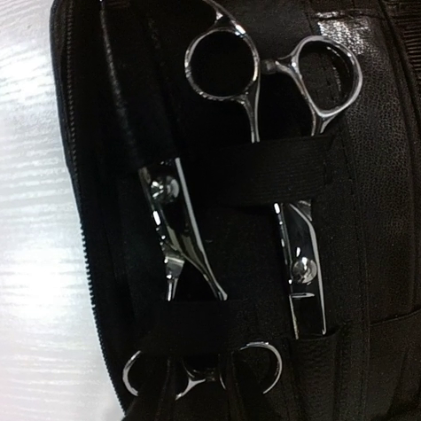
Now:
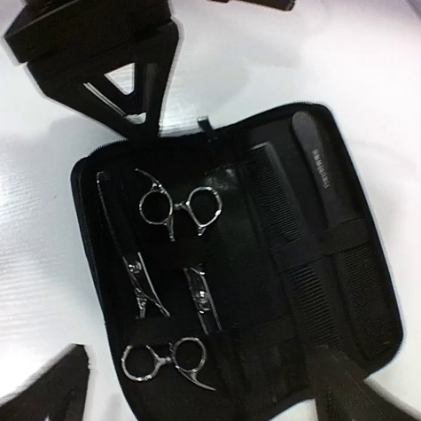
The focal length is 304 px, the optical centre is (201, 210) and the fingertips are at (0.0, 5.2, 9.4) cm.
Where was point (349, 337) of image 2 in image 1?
out of view
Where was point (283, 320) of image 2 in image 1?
[417, 314]
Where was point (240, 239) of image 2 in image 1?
[381, 155]
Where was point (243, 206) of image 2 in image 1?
[393, 92]
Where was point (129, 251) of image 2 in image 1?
[157, 155]
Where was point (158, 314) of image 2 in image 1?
[204, 294]
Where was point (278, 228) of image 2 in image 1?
out of view
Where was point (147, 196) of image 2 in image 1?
[204, 40]
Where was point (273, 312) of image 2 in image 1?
[407, 298]
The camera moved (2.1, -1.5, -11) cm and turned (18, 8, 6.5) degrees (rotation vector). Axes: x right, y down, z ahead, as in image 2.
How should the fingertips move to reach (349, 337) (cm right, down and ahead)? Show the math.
Same point in image 1: out of view, so can't triangulate
Depth ~ 19.5 cm
Right of the camera ~ 11.1 cm
Down from the camera ~ 9.5 cm
Offset = (right, down, depth) - fingertips = (11.1, 9.5, 19.5) - (0.0, 5.2, 9.4) = (11.1, 4.3, 10.1) cm
If I closed now, would that point be between the fingertips? no
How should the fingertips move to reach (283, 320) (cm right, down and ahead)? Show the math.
Same point in image 1: (417, 314)
Lens distortion: too large to triangulate
Depth ~ 19.9 cm
Right of the camera ~ 5.8 cm
Down from the camera ~ 7.7 cm
Offset = (right, down, depth) - fingertips = (5.8, 7.7, 19.9) - (0.0, 5.2, 9.4) = (5.8, 2.5, 10.5) cm
If I closed now, would that point be between the fingertips? no
